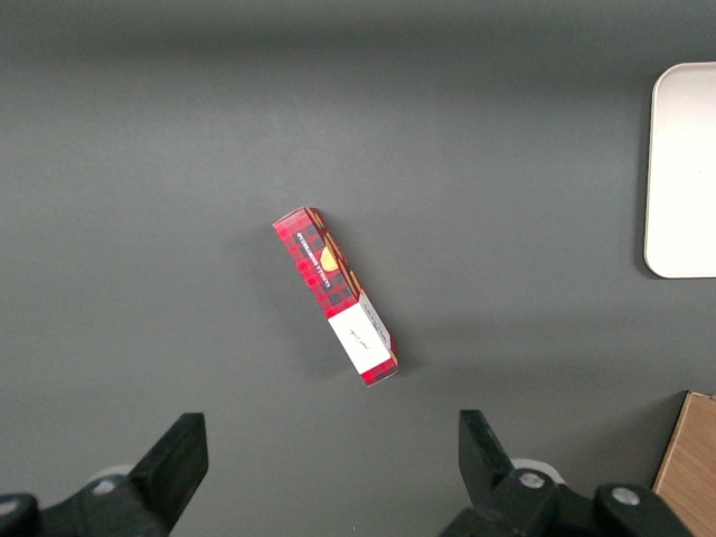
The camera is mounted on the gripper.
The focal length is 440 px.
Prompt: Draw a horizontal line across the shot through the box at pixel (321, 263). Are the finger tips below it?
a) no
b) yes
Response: b

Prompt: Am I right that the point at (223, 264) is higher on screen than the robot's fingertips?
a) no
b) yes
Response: b

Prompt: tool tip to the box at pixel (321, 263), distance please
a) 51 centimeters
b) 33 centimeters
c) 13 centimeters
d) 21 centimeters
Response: b

